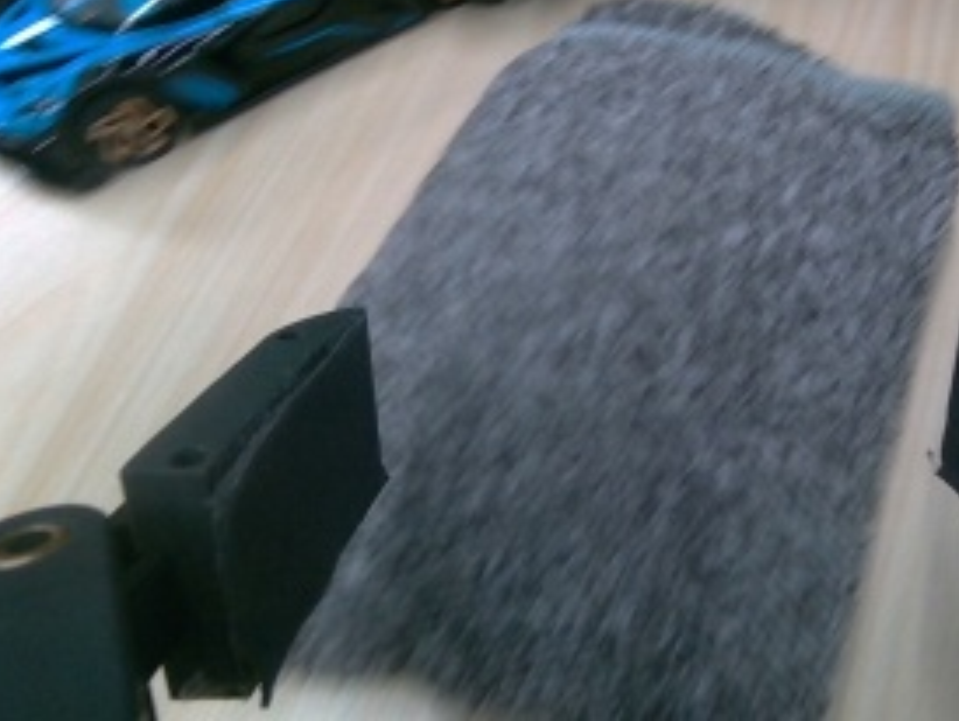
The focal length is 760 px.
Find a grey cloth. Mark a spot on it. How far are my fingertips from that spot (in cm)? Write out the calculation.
Where the fingertips would meet: pixel (653, 352), depth ~ 11.4 cm
Grey cloth: pixel (670, 355), depth ~ 15.6 cm
Forward = object depth - fingertip depth = 15.6 - 11.4 = 4.2 cm
Right of the fingertips ~ 0.7 cm
Down from the fingertips ~ 0.3 cm
Total distance = sqrt(forward**2 + right**2 + down**2) = sqrt(4.2**2 + 0.7**2 + 0.3**2) = 4.3 cm
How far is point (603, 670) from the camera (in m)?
0.120
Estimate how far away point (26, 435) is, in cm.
15.3
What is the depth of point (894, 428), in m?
0.154
